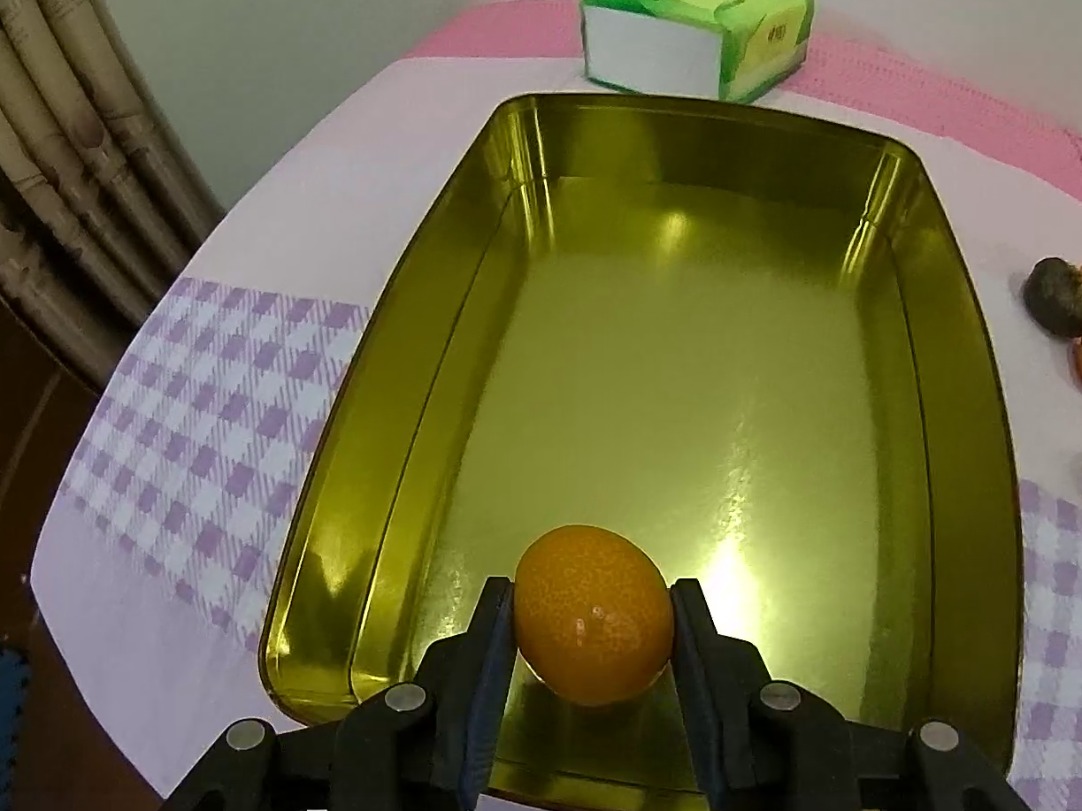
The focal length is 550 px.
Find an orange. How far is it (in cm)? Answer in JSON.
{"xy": [594, 615], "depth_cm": 10.3}
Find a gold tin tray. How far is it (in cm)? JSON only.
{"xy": [456, 314], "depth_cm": 19.2}
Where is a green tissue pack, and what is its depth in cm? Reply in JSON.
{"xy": [695, 33], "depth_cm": 21.4}
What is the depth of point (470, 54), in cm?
32.1
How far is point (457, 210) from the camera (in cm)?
17.3
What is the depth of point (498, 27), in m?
0.345
